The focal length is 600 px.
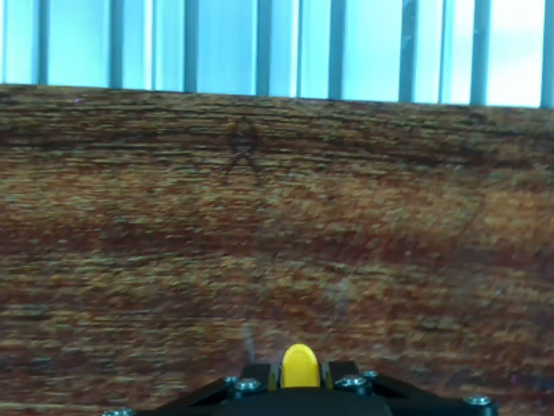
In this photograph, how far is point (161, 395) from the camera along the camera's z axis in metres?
0.327

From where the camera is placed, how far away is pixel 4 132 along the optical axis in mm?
325

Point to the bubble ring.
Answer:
[299, 366]

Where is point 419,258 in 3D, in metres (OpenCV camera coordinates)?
(0.078, 0.028, 0.326)

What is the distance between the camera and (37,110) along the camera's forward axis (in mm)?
325

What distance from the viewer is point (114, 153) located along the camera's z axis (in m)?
0.325

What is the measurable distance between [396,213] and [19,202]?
202mm

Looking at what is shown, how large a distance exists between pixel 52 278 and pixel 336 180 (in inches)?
6.34

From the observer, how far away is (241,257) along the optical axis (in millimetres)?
326

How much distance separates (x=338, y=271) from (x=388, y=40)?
129 millimetres

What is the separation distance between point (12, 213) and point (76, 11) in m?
0.112

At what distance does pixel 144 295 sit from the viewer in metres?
0.326

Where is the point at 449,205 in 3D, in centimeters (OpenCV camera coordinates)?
(9.5, -0.1, 32.5)

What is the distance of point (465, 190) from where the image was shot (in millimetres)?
325

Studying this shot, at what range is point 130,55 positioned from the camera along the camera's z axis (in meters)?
0.326
